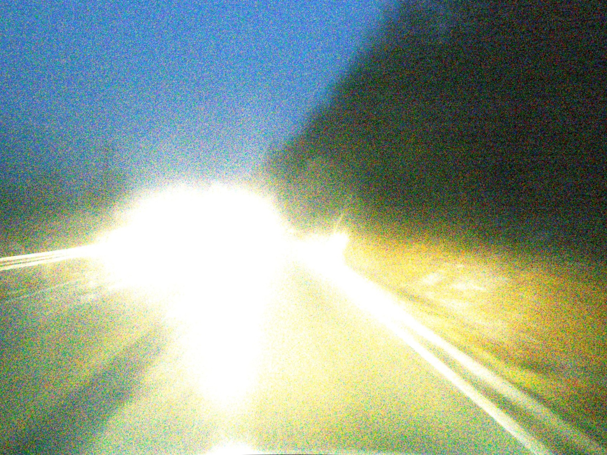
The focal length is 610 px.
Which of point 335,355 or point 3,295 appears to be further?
point 3,295

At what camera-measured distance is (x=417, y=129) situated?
91.7ft

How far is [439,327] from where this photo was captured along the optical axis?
869cm

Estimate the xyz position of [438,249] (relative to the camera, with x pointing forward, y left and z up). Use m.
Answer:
(16.91, -3.71, -0.57)

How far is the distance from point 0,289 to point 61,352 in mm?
7087

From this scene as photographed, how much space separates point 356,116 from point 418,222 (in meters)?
17.4

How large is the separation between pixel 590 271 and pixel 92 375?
22.5ft

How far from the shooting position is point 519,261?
11.5 m

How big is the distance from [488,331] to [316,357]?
9.21 ft

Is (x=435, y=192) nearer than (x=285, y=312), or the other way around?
(x=285, y=312)

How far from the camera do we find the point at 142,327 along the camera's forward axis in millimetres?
8784

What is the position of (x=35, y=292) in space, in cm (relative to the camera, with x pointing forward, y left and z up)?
(1352, 597, -139)

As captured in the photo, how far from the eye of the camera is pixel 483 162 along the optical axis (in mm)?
22885

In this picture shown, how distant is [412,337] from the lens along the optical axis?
844cm

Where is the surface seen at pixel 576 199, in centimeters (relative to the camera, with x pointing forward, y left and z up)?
(1357, -598, 59)

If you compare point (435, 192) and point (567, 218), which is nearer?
point (567, 218)

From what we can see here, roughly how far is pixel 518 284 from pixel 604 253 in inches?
63.8

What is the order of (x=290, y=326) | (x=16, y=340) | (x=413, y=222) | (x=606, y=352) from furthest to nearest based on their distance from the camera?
(x=413, y=222)
(x=290, y=326)
(x=16, y=340)
(x=606, y=352)

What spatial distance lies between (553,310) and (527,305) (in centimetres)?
64

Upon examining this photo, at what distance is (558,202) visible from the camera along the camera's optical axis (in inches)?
571

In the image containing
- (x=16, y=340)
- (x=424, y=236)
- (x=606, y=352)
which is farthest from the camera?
(x=424, y=236)

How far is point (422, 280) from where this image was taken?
48.8ft

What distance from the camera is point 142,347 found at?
7.55 meters
